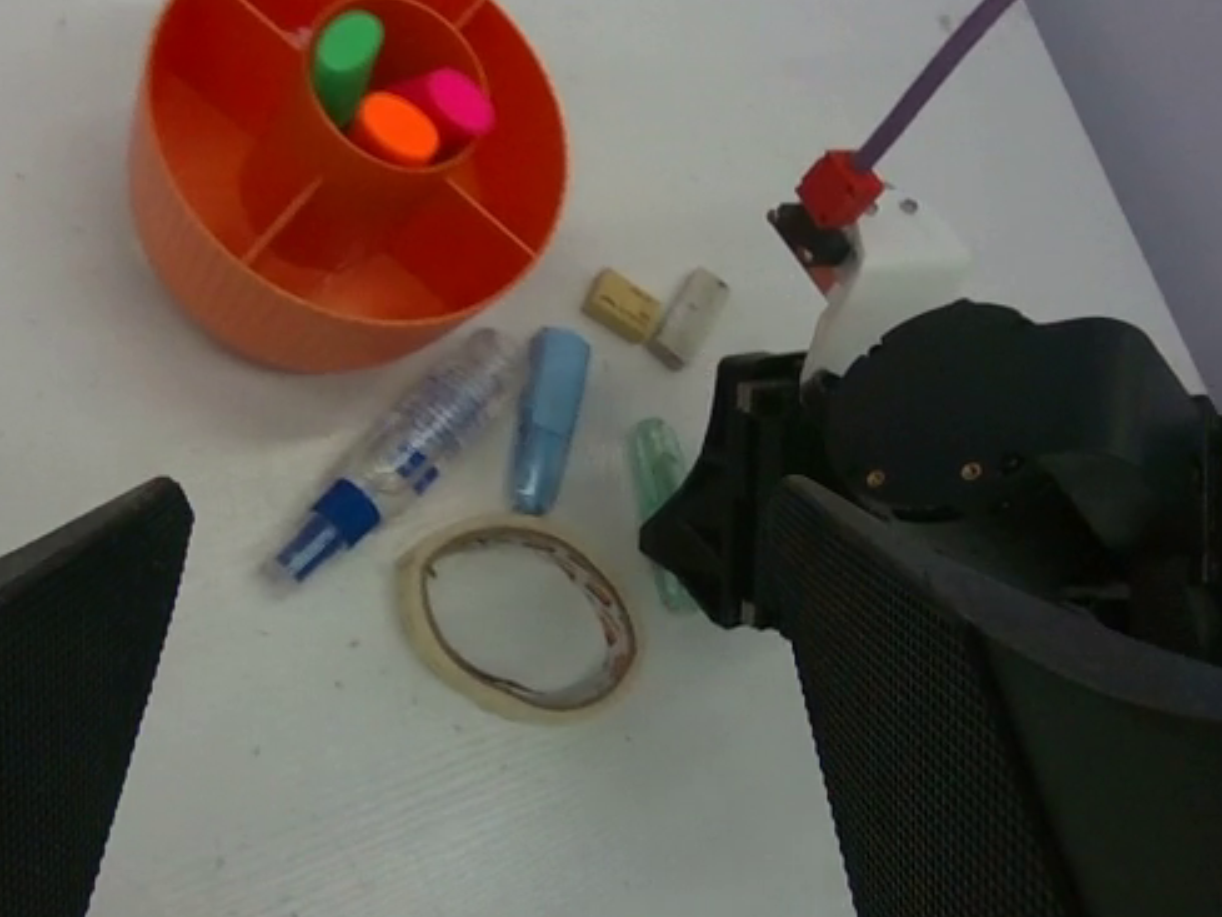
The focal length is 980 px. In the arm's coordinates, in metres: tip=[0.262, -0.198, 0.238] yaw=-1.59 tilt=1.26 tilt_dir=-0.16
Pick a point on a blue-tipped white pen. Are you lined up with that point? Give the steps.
Blue-tipped white pen: pixel (393, 453)
Where the gripper would land, going straight down: (223, 675)
Gap right in the picture ≈ 0.052 m
Gap up in the picture ≈ 0.085 m
Picture right, in the arm's axes = (cos(yaw), sin(yaw)) = (cos(-1.59), sin(-1.59)) = (-0.019, -1.000)
Picture up, in the arm's axes = (-sin(yaw), cos(yaw)) = (1.000, -0.019)
Move = gap right · picture right + gap up · picture up = 0.052 · (-0.019, -1.000) + 0.085 · (1.000, -0.019) = (0.084, -0.054) m
Target = tip + move = (0.262, -0.198) + (0.084, -0.054) = (0.346, -0.252) m
Distance to move = √(0.084² + (-0.054)²) = 0.100 m
Lined up (within 0.02 m)? 0.100 ≥ 0.02, so no
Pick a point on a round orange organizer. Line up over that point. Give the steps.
Round orange organizer: pixel (201, 248)
Where the gripper would land, going straight down: (223, 675)
Gap right in the picture ≈ -0.034 m
Gap up in the picture ≈ 0.120 m
Picture right, in the arm's axes = (cos(yaw), sin(yaw)) = (cos(-1.59), sin(-1.59)) = (-0.019, -1.000)
Picture up, in the arm's axes = (-sin(yaw), cos(yaw)) = (1.000, -0.019)
Move = gap right · picture right + gap up · picture up = -0.034 · (-0.019, -1.000) + 0.120 · (1.000, -0.019) = (0.121, 0.032) m
Target = tip + move = (0.262, -0.198) + (0.121, 0.032) = (0.383, -0.166) m
Distance to move = √(0.121² + 0.032²) = 0.125 m
Lined up already (within 0.02 m)? 0.125 ≥ 0.02, so no
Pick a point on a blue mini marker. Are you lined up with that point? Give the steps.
Blue mini marker: pixel (553, 416)
Where the gripper would land, going straight down: (223, 675)
Gap right in the picture ≈ 0.122 m
Gap up in the picture ≈ 0.111 m
Picture right, in the arm's axes = (cos(yaw), sin(yaw)) = (cos(-1.59), sin(-1.59)) = (-0.019, -1.000)
Picture up, in the arm's axes = (-sin(yaw), cos(yaw)) = (1.000, -0.019)
Move = gap right · picture right + gap up · picture up = 0.122 · (-0.019, -1.000) + 0.111 · (1.000, -0.019) = (0.109, -0.124) m
Target = tip + move = (0.262, -0.198) + (0.109, -0.124) = (0.371, -0.322) m
Distance to move = √(0.109² + (-0.124)²) = 0.165 m
Lined up (within 0.02 m)? 0.165 ≥ 0.02, so no
